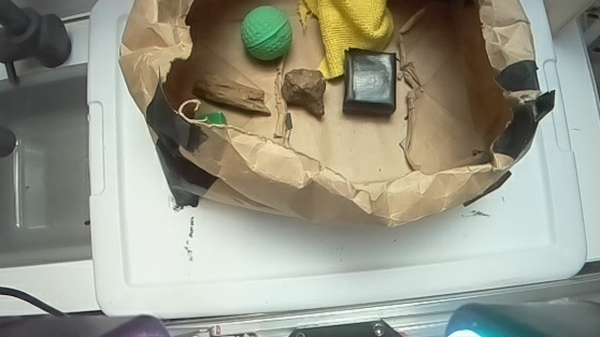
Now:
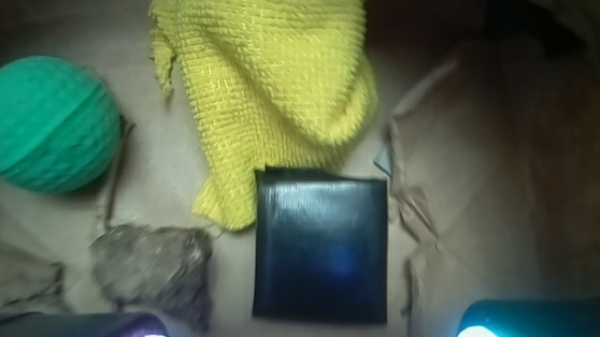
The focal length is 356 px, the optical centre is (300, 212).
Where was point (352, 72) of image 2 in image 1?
[382, 11]
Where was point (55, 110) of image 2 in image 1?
[277, 23]
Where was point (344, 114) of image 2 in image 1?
[379, 27]
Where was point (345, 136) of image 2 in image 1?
[379, 35]
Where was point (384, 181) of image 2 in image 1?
[395, 54]
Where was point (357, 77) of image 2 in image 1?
[384, 13]
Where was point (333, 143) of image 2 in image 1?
[375, 36]
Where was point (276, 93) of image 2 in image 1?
[355, 18]
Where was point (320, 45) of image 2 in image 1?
[371, 1]
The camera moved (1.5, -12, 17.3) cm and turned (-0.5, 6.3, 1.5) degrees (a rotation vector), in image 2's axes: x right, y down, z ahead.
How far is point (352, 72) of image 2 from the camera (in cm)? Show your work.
Same point in image 1: (382, 11)
Lens distortion: too large to triangulate
Depth by eye ≈ 9.9 cm
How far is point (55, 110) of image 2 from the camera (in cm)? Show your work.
Same point in image 1: (277, 23)
Lens distortion: too large to triangulate
Depth by eye ≈ 9.2 cm
